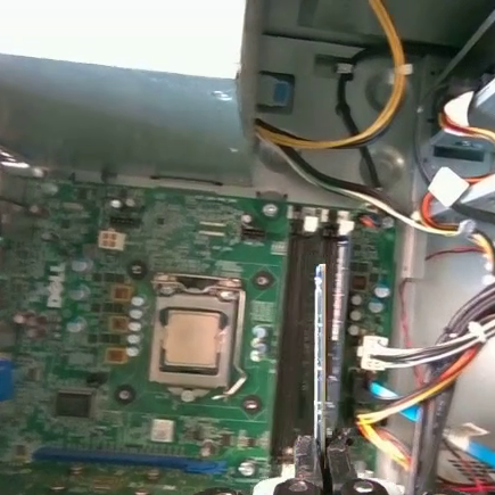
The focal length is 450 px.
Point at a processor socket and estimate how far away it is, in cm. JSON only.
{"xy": [198, 319], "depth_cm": 26.7}
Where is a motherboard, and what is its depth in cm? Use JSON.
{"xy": [150, 310], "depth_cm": 26.8}
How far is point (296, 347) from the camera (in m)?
0.27
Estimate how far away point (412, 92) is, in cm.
29.2
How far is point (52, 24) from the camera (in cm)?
13.1
